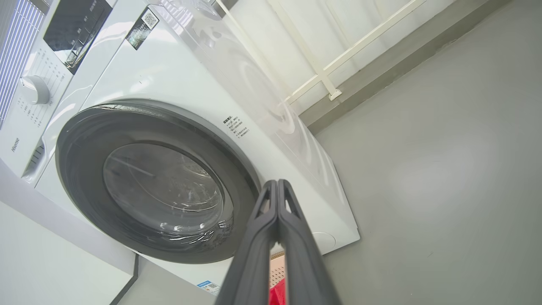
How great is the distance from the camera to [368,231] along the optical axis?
604 mm

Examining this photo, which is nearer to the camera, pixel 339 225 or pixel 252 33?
pixel 339 225

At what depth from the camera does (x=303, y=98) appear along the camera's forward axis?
1377 mm

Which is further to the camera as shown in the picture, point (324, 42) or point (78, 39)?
point (324, 42)

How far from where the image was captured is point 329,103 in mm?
1254

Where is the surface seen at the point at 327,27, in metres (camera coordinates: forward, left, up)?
(1.147, -0.327, 0.804)

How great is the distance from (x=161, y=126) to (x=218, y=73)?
0.476 ft

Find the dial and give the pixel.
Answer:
(34, 89)

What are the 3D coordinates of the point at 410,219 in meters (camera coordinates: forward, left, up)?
(0.544, -0.378, -0.131)

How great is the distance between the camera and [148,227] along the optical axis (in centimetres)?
60.1

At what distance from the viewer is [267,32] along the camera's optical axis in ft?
3.844

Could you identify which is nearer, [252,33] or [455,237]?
[455,237]

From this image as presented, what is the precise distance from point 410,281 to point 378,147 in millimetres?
528

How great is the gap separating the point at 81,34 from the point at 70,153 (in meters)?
0.236

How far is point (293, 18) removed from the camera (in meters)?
1.134

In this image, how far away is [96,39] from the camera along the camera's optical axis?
0.335 metres

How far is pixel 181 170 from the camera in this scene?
534 millimetres

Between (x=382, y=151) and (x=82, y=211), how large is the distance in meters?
0.977
